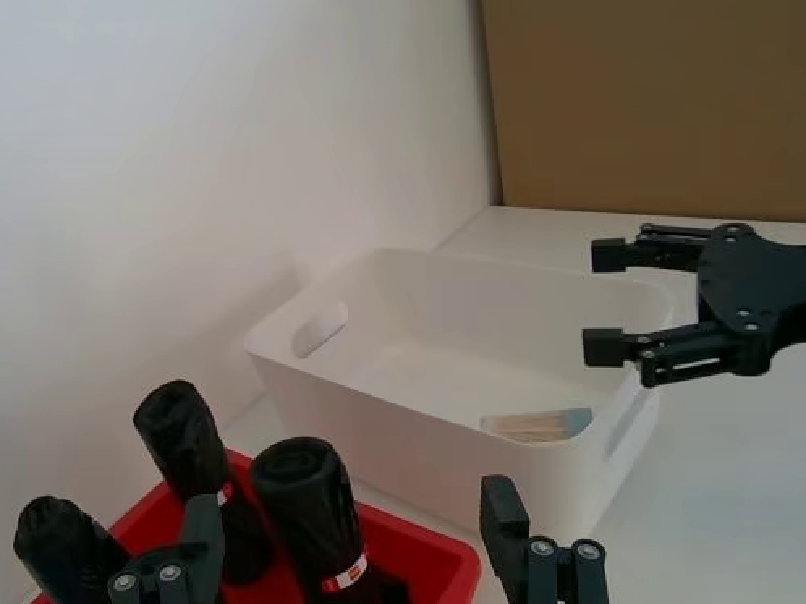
For a 60 centimetres opening, is the white box narrow enough? Reply YES or NO. Answer: YES
So how far away from us is the white box in this picture in cm? Reply in plain English. Answer: It's 65.9 centimetres away.
